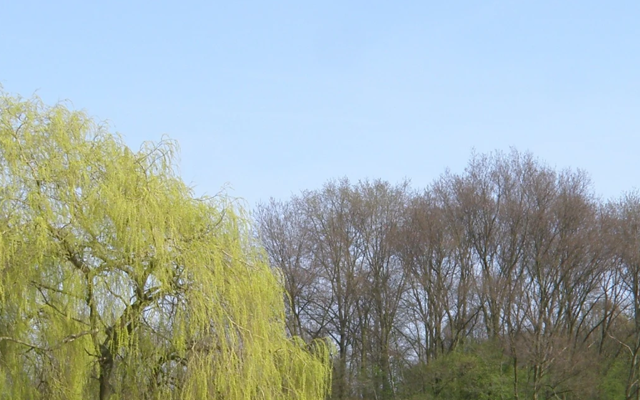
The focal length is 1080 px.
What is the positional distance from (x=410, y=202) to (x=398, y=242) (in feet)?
8.08

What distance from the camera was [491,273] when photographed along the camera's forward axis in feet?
156

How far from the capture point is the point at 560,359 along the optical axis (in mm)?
44682

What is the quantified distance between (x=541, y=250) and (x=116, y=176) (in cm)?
2917

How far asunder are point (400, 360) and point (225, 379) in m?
26.8

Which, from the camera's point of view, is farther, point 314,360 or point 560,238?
point 560,238

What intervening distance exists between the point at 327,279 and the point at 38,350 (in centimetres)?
2689

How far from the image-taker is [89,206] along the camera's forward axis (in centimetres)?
2152

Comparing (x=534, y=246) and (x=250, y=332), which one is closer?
(x=250, y=332)

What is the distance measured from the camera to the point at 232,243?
73.4ft

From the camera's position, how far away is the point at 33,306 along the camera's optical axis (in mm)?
20908

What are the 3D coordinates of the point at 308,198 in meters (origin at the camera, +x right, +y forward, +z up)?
(-0.50, 48.80, 0.04)

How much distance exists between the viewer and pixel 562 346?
4496cm

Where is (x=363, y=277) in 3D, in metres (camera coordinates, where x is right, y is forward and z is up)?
(1.91, 47.28, -3.43)

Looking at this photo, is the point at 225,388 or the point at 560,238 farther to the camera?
the point at 560,238

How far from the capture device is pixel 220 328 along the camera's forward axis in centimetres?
2100

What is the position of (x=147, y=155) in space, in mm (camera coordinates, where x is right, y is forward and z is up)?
(-3596, 22825, 907)

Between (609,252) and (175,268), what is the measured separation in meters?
29.7

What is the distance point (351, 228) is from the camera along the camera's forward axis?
47977 millimetres

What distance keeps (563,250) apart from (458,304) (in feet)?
17.0

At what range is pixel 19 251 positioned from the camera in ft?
68.7
